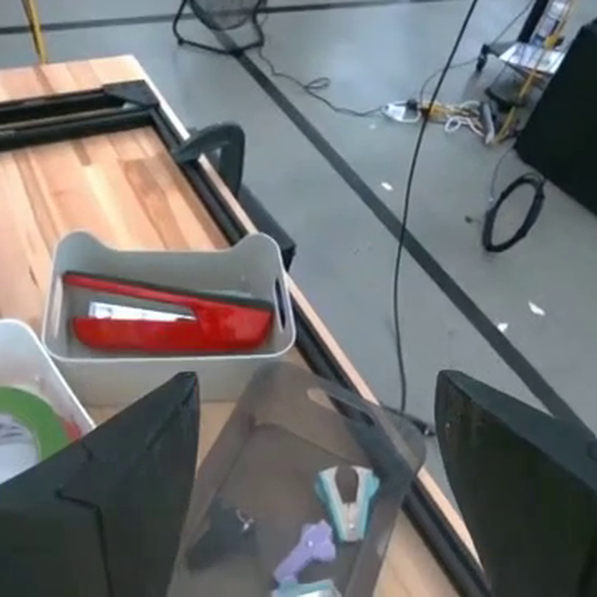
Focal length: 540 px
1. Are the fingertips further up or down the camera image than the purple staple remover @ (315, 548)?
up
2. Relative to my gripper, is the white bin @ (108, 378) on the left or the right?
left
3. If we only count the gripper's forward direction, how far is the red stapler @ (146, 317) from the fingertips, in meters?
0.339
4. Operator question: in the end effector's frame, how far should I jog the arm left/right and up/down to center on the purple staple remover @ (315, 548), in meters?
0.019 to the right / 0.237 down
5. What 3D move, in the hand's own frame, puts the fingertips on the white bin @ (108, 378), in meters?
0.139 to the left / 0.147 down / 0.272 forward
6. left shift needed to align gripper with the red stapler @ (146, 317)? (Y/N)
Y
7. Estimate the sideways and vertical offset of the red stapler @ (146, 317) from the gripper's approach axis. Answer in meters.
0.122 to the left / 0.123 down
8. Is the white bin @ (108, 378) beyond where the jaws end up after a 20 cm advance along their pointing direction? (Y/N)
Y
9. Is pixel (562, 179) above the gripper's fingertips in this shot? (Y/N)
Y
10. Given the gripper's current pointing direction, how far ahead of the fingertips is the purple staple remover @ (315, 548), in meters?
0.194
